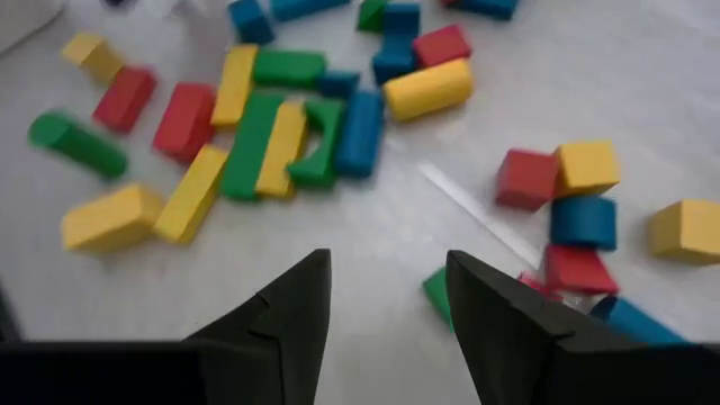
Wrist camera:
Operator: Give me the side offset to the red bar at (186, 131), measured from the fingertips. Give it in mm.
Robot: left 145 mm
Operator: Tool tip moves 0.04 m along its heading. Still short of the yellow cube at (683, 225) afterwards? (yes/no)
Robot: yes
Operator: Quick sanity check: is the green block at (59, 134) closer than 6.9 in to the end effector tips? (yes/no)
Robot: no
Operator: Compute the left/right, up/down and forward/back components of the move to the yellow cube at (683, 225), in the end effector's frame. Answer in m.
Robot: right 0.174 m, down 0.029 m and forward 0.093 m
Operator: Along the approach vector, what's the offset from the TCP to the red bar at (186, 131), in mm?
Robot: 187 mm
